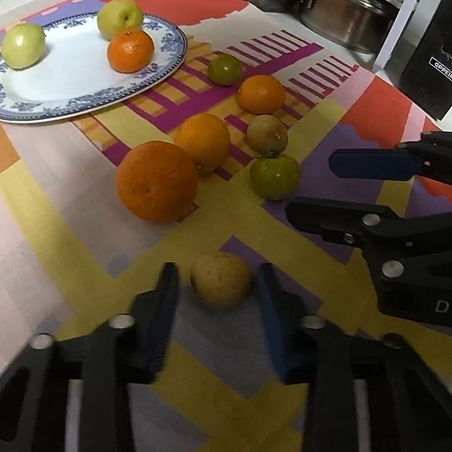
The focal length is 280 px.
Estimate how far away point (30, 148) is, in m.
0.161
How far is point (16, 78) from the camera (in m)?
0.198
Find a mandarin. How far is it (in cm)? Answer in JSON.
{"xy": [130, 50], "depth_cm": 19.6}
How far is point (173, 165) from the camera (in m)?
0.128
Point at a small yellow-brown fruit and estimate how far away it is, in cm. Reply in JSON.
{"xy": [220, 285], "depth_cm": 11.1}
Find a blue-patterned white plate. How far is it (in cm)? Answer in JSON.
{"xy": [40, 88], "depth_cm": 19.3}
